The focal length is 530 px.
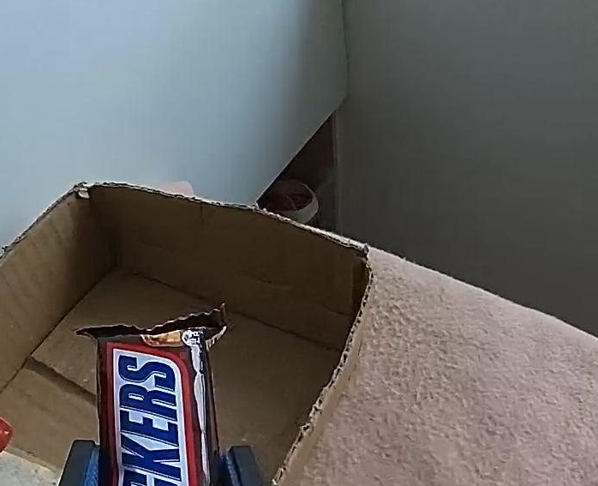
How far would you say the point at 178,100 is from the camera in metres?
0.40

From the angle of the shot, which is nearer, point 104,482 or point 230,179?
point 104,482

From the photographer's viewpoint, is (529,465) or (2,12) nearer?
(529,465)

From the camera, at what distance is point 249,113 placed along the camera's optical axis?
1.661 feet

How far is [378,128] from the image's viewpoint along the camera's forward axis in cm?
74.4

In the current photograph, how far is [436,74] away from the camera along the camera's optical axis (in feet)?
2.13

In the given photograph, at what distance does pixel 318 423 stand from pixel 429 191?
0.64m

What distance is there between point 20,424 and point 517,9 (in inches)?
24.92

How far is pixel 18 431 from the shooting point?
0.22m

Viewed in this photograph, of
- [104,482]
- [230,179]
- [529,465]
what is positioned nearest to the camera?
[104,482]

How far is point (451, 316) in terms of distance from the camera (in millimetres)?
271

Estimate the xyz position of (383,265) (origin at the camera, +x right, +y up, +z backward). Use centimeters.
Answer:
(4.8, -1.2, -29.9)

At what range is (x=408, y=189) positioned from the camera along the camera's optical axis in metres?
0.78

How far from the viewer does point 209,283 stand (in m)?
0.27

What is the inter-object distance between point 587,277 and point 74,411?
723mm

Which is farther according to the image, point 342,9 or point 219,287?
point 342,9

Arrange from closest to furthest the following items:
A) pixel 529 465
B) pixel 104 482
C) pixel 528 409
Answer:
pixel 104 482 < pixel 529 465 < pixel 528 409

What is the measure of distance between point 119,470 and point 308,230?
0.15m

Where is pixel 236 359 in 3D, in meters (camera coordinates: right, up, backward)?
(-0.030, -0.057, -0.252)

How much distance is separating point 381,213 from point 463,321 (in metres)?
0.58

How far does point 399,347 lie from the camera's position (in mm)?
259

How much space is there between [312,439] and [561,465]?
12.6 centimetres

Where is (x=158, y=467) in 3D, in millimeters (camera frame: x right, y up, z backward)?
(-27, -45, -96)
